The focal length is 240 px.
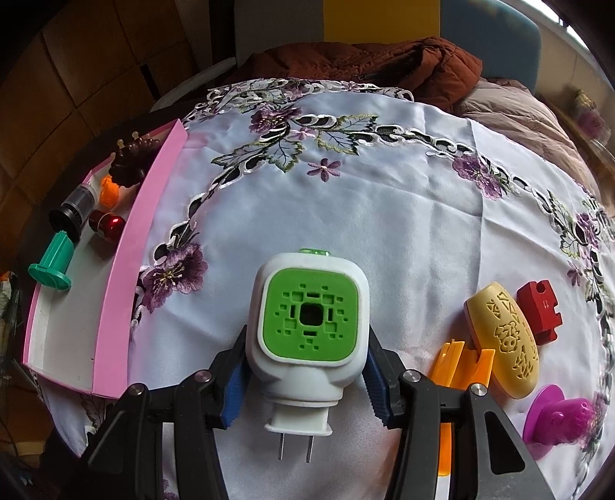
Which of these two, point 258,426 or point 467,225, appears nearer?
point 258,426

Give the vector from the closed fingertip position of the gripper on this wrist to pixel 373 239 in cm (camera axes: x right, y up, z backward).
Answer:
(4.1, 5.5, -1.6)

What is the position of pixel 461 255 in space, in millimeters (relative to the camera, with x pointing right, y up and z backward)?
(104, 9, -135)

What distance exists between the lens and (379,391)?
2.89 inches

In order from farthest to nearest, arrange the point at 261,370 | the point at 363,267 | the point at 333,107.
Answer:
1. the point at 333,107
2. the point at 363,267
3. the point at 261,370

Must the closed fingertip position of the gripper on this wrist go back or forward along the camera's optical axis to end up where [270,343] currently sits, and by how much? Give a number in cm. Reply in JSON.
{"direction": "back", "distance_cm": 5.0}

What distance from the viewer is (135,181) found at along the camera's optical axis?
0.591 feet

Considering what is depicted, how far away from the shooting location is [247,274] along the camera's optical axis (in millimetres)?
139

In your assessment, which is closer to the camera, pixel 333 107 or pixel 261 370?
pixel 261 370

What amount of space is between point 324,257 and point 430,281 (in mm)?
77

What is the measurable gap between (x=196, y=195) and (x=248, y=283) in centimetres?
11.1

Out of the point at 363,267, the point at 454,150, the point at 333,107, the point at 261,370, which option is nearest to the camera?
the point at 261,370

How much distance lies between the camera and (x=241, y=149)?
210 mm

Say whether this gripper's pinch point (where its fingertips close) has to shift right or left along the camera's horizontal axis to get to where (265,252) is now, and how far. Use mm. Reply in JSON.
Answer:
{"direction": "left", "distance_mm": 26}

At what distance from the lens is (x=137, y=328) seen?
0.424 ft

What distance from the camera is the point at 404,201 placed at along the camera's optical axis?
0.16m

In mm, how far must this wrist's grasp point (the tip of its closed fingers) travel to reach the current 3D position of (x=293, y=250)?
51

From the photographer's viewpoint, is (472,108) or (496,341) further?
(472,108)

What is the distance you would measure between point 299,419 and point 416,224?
137mm

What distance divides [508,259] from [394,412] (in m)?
0.15

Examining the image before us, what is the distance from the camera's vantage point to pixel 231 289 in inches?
5.32

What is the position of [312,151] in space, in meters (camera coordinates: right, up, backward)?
(0.006, 0.102, -0.189)

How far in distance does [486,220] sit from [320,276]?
6.03 inches

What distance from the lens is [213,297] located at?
13.4 centimetres

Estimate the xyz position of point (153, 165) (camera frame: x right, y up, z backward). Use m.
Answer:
(-0.140, 0.095, -0.170)

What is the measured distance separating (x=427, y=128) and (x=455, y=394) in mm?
259

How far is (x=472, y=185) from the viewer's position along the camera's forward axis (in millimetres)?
162
